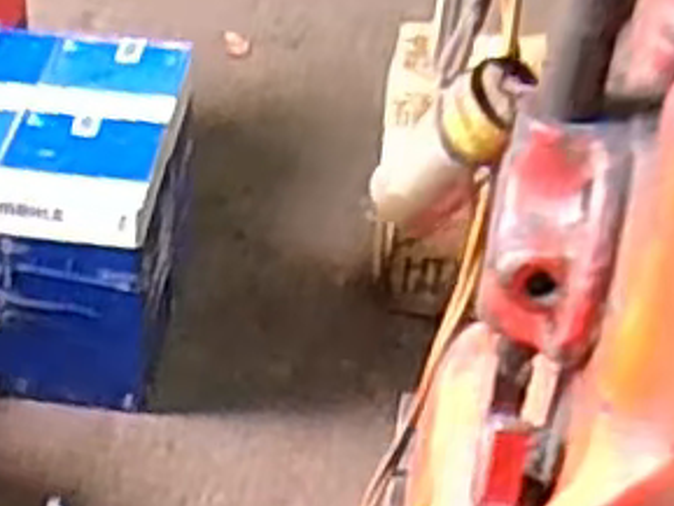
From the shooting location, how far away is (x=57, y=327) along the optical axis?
1052mm

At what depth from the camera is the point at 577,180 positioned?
364mm

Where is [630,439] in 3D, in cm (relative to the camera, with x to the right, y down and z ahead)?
(7.1, 4.7, 35.3)

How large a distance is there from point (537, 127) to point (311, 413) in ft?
2.615

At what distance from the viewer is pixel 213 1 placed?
1664mm

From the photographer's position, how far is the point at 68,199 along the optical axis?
987mm

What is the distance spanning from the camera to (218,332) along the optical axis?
120.4cm

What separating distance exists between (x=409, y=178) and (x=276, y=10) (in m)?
1.162

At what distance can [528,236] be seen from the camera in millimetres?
369

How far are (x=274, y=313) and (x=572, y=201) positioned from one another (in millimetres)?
883

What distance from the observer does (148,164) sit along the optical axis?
1.026 meters

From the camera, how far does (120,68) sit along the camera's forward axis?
112.0 centimetres

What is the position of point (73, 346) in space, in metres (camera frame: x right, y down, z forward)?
(-0.210, 0.074, 1.063)

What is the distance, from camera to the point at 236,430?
1112 mm

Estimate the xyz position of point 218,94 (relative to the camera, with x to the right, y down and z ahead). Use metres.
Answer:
(-0.126, -0.166, 1.423)
